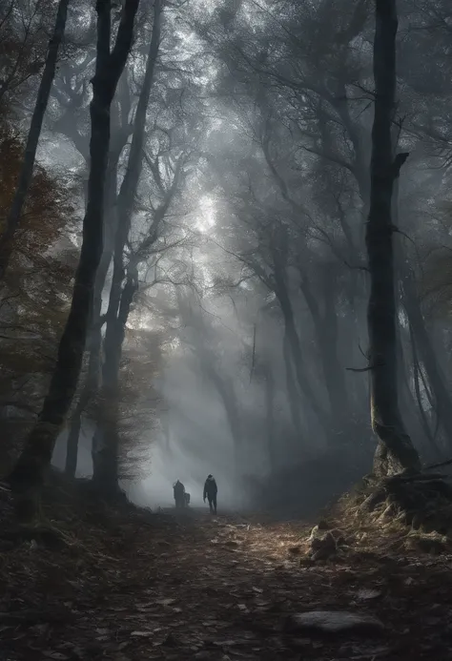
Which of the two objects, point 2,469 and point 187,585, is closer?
point 187,585

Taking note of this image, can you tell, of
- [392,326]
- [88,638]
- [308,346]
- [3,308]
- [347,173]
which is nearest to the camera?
[88,638]

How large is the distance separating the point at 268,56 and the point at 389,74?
432 inches

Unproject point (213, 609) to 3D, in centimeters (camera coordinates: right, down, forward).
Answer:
(-10, 223, 411)

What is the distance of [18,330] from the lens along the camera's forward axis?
1016 centimetres

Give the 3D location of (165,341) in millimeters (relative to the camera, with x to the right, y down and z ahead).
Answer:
(-3591, 679, 30344)

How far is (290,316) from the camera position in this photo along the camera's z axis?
2695 centimetres

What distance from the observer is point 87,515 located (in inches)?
372

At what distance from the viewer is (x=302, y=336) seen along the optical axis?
39438 millimetres

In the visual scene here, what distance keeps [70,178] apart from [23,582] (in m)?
11.7

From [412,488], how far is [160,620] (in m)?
4.32

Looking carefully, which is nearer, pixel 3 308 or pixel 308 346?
pixel 3 308

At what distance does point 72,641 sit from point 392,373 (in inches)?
270

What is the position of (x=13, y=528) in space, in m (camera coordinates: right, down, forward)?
(-2.27, 2.12, 5.48)

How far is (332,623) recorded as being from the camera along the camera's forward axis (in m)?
3.30

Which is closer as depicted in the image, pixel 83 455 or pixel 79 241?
pixel 79 241

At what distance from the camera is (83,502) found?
11438 millimetres

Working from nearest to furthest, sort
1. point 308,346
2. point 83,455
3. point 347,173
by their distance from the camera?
1. point 347,173
2. point 308,346
3. point 83,455

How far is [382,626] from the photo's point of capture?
323 cm

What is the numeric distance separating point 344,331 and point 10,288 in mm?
29153

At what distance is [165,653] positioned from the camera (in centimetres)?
305

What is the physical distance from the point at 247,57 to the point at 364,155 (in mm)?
5737

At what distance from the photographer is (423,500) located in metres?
6.54
